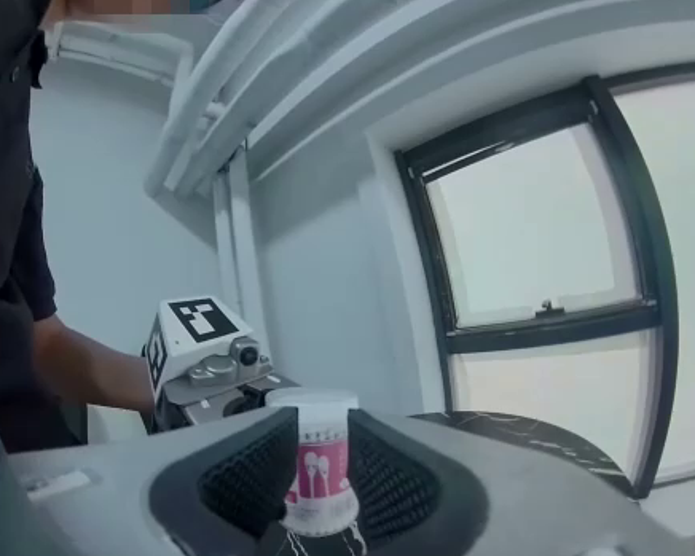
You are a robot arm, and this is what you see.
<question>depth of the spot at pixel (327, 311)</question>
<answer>39.4 inches.</answer>
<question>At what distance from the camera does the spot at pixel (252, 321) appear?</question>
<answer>39.1 inches.</answer>
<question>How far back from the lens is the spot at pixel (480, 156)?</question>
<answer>34.8 inches.</answer>
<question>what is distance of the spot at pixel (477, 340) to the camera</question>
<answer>36.5 inches.</answer>
